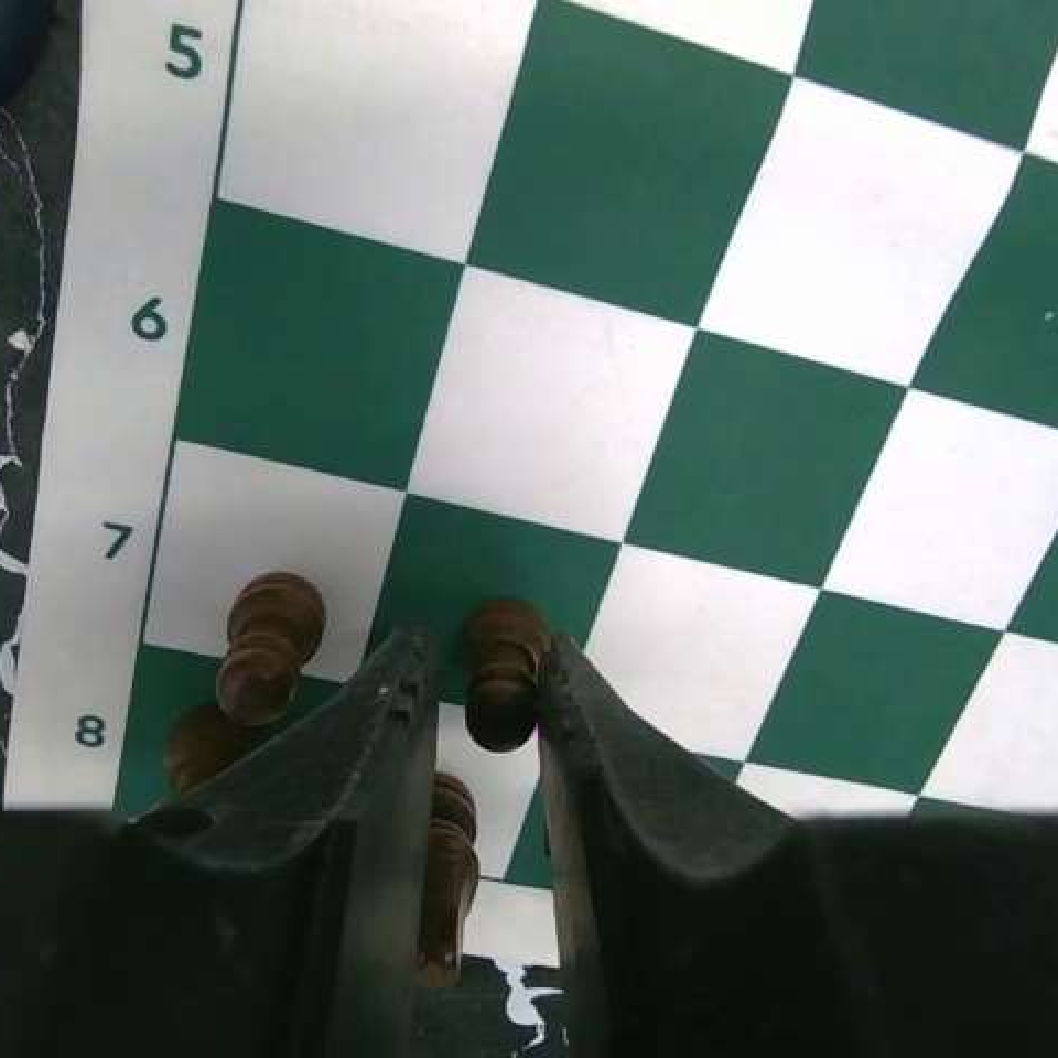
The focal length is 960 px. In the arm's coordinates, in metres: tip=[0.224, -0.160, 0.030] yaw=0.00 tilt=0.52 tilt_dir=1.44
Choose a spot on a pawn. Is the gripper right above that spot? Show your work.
Pawn: at (503, 662)
Where the gripper would land: (483, 652)
Offset right in the picture: about 0.003 m
Offset up in the picture: about -0.002 m
Picture right, in the arm's axes = (cos(yaw), sin(yaw)) = (cos(0.00), sin(0.00)) = (1.000, 0.000)
Picture up, in the arm's axes = (-sin(yaw), cos(yaw)) = (0.000, 1.000)
Move = offset right * picture right + offset up * picture up = 0.003 * (1.000, 0.000) + (-0.002) * (0.000, 1.000) = (0.003, -0.002) m
Goal = tip + move = (0.224, -0.160) + (0.003, -0.002) = (0.227, -0.162) m
Distance to move = sqrt(0.003^2 + (-0.002)^2) = 0.004 m
Lined up (within 0.02 m)? 0.004 < 0.02, so yes
